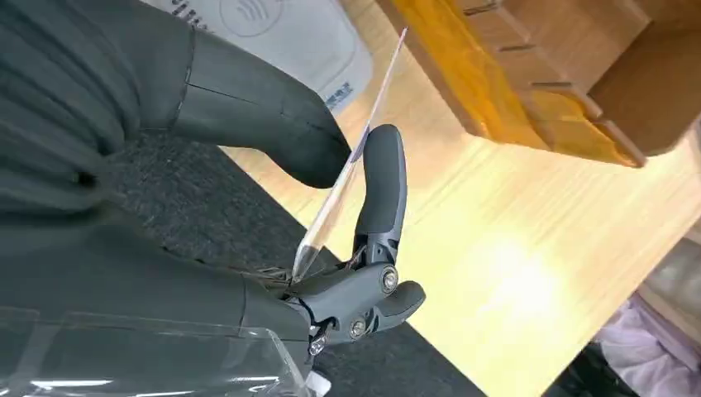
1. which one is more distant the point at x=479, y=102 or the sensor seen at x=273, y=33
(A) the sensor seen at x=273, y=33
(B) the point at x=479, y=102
B
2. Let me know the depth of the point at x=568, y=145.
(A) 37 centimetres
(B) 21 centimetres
B
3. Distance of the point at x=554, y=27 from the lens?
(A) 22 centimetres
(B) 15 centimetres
A
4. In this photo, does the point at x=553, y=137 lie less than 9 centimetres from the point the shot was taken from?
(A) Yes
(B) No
B
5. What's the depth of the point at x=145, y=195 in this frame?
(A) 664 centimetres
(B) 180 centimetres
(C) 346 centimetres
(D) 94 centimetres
D
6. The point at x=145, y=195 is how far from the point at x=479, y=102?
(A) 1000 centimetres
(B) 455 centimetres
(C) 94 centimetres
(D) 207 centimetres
C
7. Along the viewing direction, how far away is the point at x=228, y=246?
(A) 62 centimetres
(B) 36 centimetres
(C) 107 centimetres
C
